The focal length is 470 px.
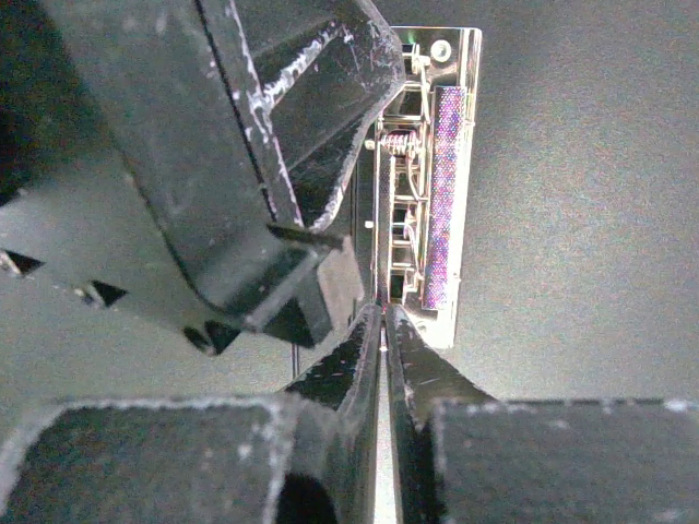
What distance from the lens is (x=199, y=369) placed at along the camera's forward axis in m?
0.175

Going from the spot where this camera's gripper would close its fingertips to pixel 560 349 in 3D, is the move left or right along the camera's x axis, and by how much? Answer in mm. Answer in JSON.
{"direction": "right", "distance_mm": 62}

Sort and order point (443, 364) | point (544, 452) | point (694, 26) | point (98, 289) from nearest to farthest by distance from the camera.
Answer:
point (544, 452), point (98, 289), point (443, 364), point (694, 26)

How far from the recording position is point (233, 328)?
4.5cm

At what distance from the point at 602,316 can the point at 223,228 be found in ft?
0.478

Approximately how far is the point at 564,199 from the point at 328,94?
0.085 metres

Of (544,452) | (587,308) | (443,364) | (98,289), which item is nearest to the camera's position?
(544,452)

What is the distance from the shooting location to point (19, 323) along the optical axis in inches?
6.99

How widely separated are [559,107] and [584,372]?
91mm

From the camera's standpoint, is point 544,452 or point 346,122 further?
point 346,122

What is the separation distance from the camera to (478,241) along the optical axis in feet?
0.489

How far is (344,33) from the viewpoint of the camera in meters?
0.099

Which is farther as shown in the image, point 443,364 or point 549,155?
point 549,155

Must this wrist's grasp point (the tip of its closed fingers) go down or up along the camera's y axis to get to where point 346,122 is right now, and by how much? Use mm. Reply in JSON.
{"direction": "up", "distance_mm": 49}

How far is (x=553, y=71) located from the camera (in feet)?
0.431

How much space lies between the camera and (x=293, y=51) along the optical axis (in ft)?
0.255

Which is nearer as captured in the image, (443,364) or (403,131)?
(443,364)

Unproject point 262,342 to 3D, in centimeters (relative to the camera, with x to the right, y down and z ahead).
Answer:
(-3.1, 2.9, 17.0)

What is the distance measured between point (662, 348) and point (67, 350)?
213 mm

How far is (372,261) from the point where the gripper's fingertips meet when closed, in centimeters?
1.9

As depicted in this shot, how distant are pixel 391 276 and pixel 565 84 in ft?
0.256

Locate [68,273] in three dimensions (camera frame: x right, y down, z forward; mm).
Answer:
(-33, 1, 57)

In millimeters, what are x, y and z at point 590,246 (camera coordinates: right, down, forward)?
(78, -5, 145)

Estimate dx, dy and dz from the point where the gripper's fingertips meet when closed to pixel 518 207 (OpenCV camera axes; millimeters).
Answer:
(42, -35, -5)

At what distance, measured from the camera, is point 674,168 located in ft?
0.443

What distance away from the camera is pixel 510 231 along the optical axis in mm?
147
